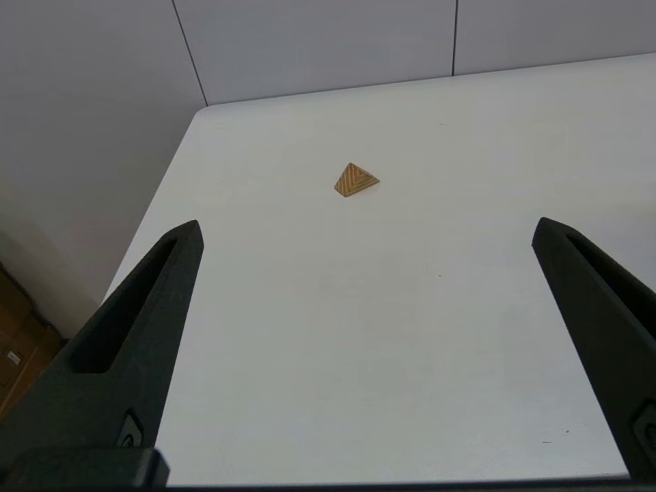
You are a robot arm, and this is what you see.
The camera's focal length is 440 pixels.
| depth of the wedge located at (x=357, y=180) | 19.5 in |
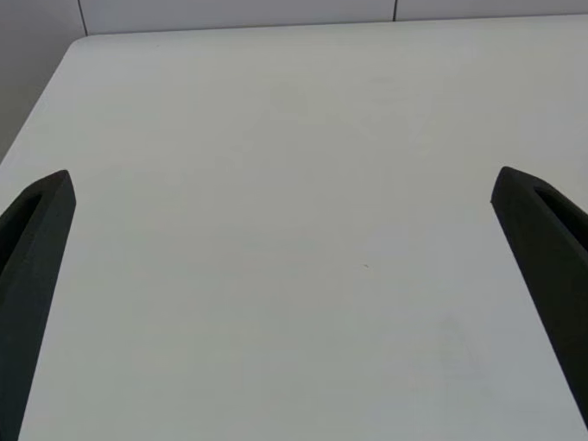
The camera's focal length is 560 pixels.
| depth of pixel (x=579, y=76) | 24.0 in |
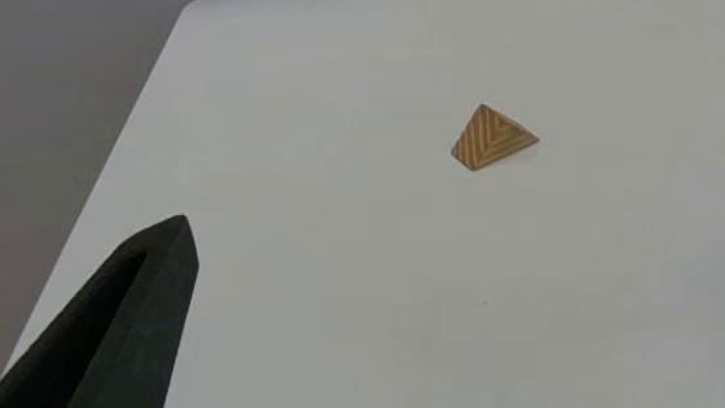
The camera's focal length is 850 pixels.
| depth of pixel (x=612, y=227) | 16.9 in |
